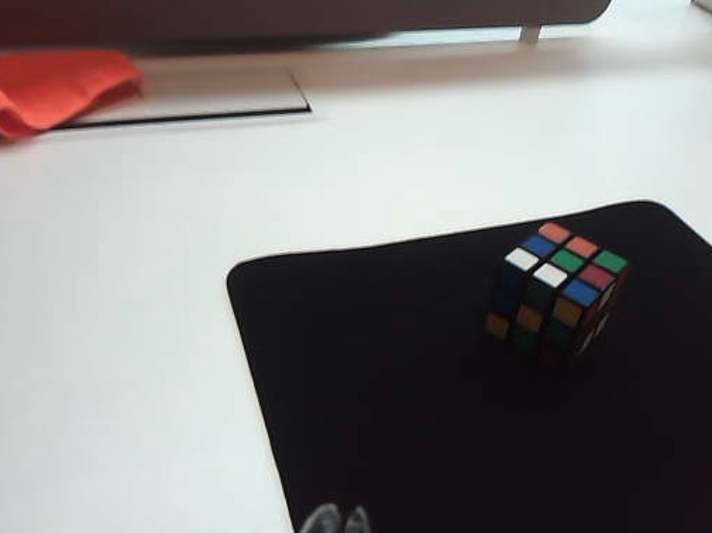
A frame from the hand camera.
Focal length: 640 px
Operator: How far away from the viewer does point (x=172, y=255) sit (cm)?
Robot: 44.3
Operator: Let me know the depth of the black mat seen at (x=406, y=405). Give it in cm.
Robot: 35.2
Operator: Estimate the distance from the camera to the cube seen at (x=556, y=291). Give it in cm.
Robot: 34.6
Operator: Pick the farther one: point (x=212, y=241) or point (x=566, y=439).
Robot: point (x=212, y=241)
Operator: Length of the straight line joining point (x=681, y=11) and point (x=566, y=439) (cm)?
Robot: 84.8
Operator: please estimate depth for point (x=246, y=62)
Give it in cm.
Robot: 68.7
